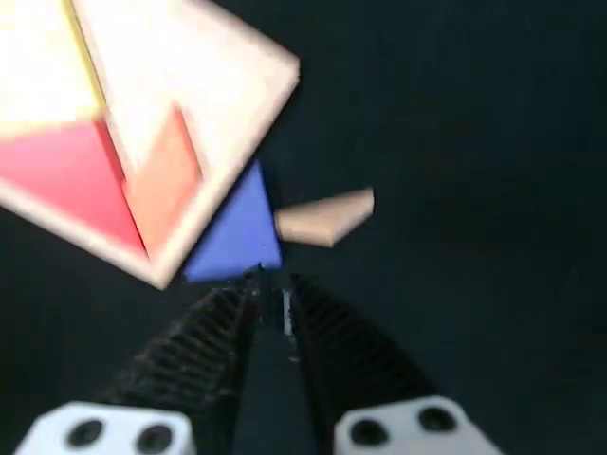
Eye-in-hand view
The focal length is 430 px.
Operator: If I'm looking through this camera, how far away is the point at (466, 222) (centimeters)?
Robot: about 20.7 cm
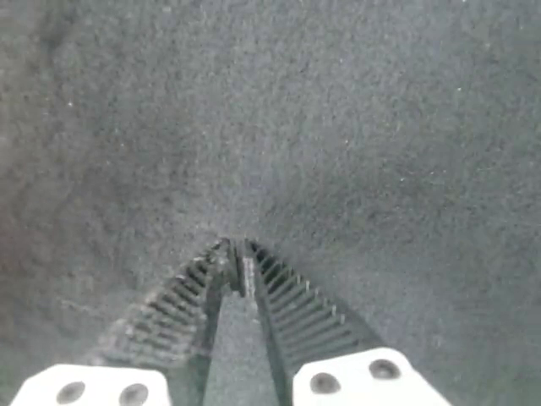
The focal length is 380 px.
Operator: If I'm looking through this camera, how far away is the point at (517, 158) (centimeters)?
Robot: about 13.4 cm
